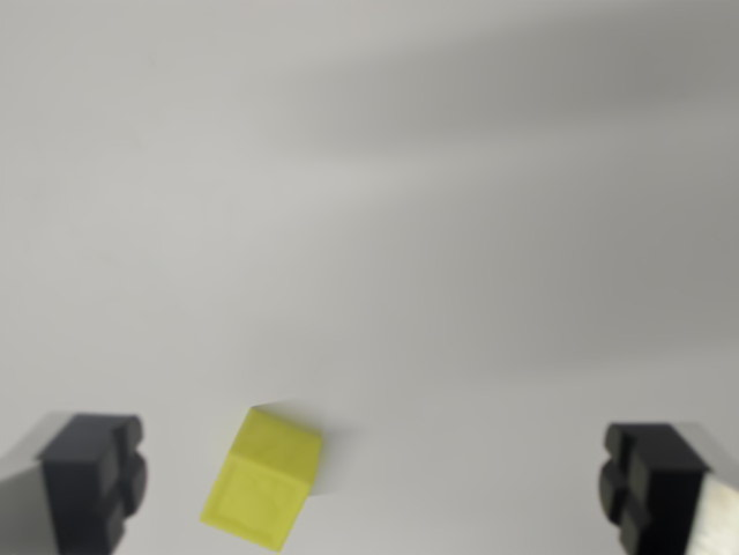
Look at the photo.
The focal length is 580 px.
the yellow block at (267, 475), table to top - 2.3 inches
